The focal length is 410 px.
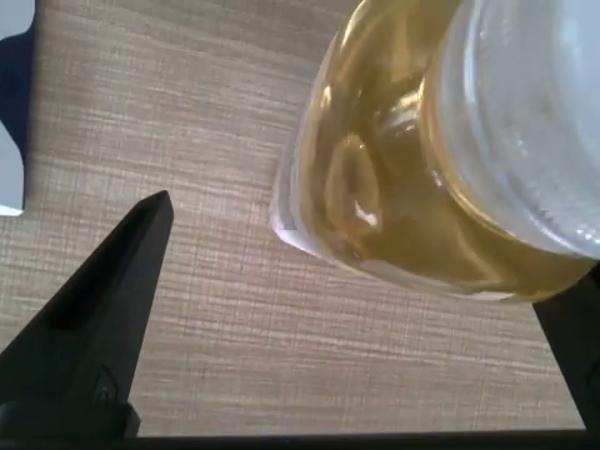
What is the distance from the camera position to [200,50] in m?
0.212

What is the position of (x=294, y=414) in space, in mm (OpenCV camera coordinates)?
(-3, 100, 216)

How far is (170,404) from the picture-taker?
0.677 ft

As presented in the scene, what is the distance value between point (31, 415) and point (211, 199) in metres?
0.156

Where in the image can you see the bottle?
(401, 188)

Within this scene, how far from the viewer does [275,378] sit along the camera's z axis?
21.5 centimetres

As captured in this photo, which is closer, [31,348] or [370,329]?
[31,348]

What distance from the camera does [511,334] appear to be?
236mm

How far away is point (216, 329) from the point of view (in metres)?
0.211

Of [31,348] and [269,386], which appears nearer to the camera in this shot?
[31,348]

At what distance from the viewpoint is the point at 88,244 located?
0.201m

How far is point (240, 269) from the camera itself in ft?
0.700

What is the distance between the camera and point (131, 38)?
207 mm

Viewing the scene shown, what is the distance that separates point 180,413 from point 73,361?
0.157 m

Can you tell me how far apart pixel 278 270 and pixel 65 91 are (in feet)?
0.456

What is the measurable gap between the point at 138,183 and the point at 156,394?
0.107m

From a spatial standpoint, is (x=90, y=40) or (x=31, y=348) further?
(x=90, y=40)

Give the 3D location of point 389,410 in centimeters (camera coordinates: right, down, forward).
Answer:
(4.9, 10.2, 22.4)
